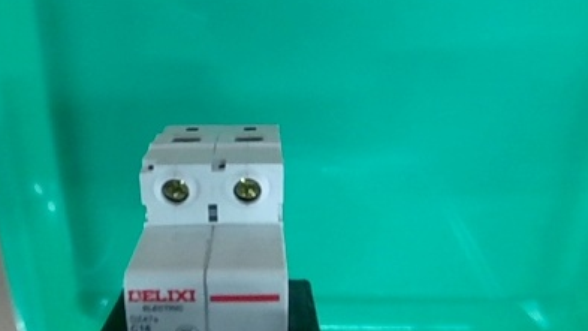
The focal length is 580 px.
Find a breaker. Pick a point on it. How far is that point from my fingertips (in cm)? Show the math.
Where the fingertips would meet: pixel (215, 312), depth: about 16.4 cm
Breaker: pixel (213, 264), depth: about 13.1 cm
Forward = object depth - fingertip depth = 13.1 - 16.4 = -3.3 cm
Right of the fingertips: about 0.2 cm
Down from the fingertips: about -2.3 cm
Straight-line distance = sqrt(forward^2 + right^2 + down^2) = sqrt((-3.3)^2 + 0.2^2 + (-2.3)^2) = 4.0 cm
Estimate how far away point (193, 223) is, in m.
0.15
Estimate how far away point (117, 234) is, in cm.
31.5
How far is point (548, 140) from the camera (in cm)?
28.7
